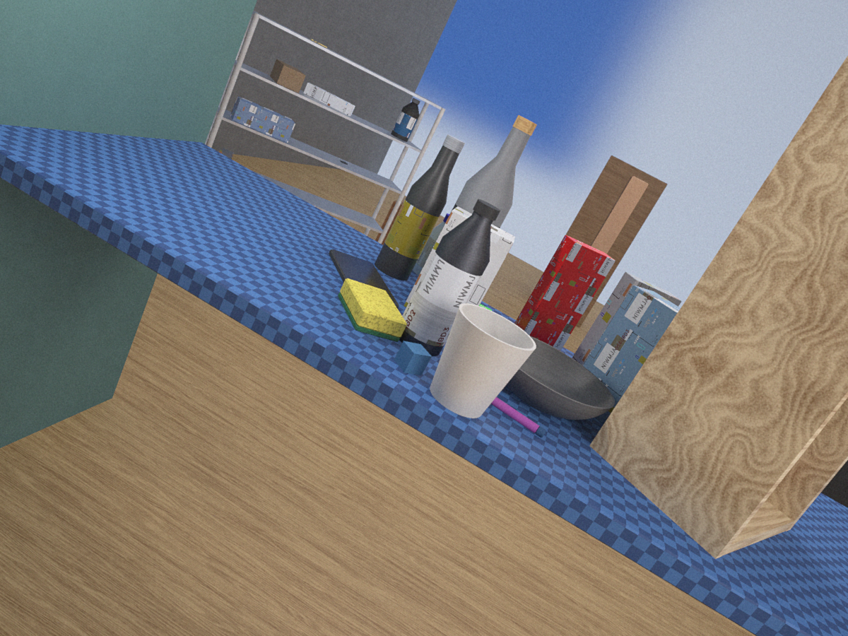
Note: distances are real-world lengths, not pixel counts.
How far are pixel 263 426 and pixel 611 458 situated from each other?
104.3 cm

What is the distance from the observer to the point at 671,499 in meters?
0.70

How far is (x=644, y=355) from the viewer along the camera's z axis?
835 mm

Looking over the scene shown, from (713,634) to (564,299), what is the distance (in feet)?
3.94

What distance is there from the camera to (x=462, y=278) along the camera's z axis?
757 millimetres

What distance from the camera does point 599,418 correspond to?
86.9cm

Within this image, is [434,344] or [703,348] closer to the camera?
[703,348]

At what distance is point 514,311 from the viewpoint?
3763mm

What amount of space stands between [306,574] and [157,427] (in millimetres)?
469

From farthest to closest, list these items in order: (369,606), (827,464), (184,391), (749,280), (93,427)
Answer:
(184,391), (93,427), (369,606), (827,464), (749,280)

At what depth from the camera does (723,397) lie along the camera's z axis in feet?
2.21

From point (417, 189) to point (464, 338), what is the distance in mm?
391

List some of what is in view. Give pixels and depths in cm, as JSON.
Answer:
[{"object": "bowl", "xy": [562, 381], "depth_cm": 88.8}, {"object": "box", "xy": [564, 292], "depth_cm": 104.0}]

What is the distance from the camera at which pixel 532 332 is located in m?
1.06

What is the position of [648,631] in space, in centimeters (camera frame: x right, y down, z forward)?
(54.7, 76.4, 157.7)

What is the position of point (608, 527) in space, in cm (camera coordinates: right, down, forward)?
(18.3, 20.8, 64.1)

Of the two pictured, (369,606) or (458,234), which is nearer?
(458,234)

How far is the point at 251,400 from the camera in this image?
5.478 feet
